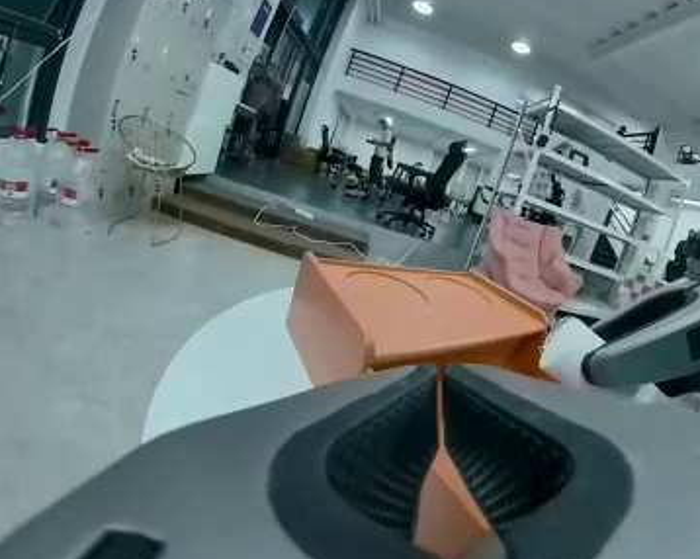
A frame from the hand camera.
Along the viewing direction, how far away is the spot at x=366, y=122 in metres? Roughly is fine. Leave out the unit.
5.1
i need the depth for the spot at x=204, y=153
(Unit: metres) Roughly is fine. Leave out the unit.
2.7
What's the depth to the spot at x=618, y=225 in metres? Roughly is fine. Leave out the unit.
4.2
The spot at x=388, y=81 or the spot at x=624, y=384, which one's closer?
spot at x=624, y=384
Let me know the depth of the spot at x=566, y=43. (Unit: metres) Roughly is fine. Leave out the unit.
1.9
